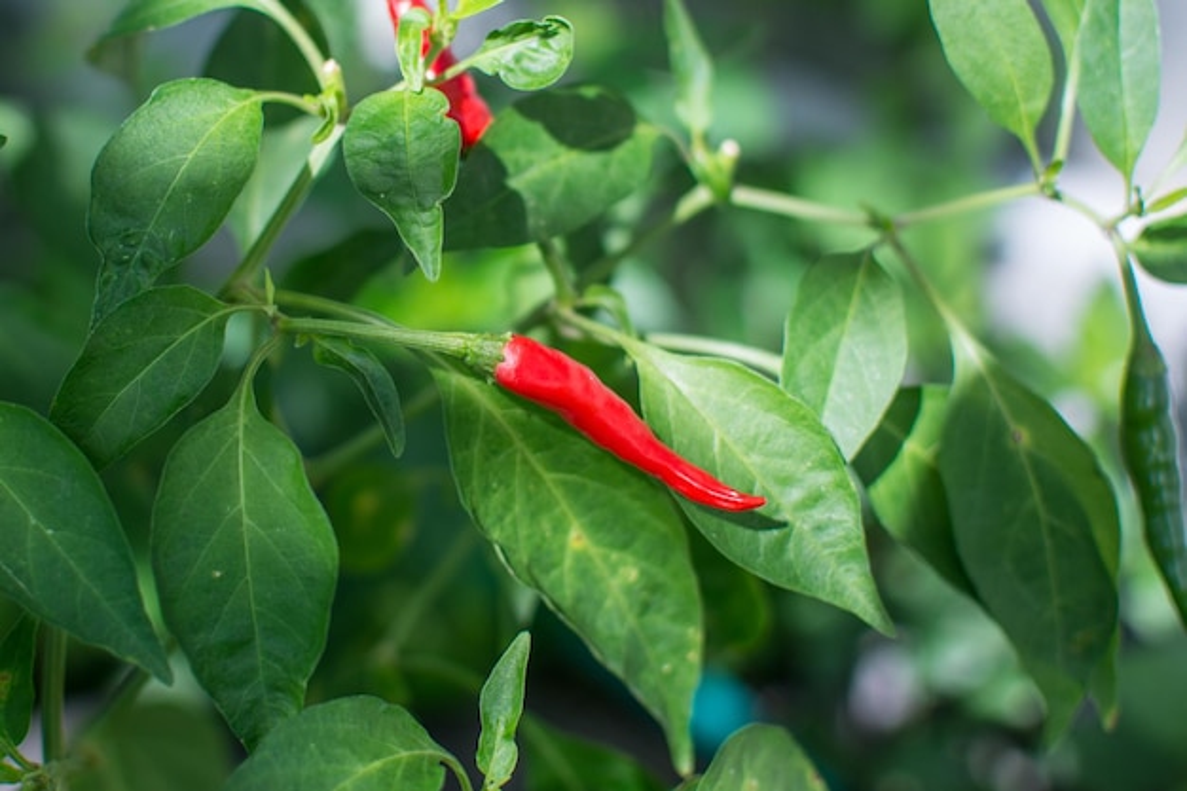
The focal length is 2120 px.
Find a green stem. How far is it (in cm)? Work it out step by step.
Position in the image: (406, 338)
Opposite edges: (277, 321), (501, 351)
Span in the image = √((501 − 277)² + (351 − 321)²) = 226 px
Real span ≈ 3.4 cm
Depth = focal length × real span ÷ span in the image = 2120 × 3.4 ÷ 226 = 31.9 cm
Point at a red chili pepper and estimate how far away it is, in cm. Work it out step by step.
Position in the image: (607, 420)
Opposite edges: (503, 348), (751, 509)
Span in the image = √((751 − 503)² + (509 − 348)²) = 296 px
Real span ≈ 4.6 cm
Depth = focal length × real span ÷ span in the image = 2120 × 4.6 ÷ 296 = 32.9 cm
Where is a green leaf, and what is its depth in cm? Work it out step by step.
Position in the image: (583, 541)
Opposite edges: (450, 370), (689, 765)
Span in the image = √((689 − 450)² + (765 − 370)²) = 462 px
Real span ≈ 7.1 cm
Depth = focal length × real span ÷ span in the image = 2120 × 7.1 ÷ 462 = 32.6 cm
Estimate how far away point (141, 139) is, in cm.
31.7
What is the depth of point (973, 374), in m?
0.37
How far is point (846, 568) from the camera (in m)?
0.32
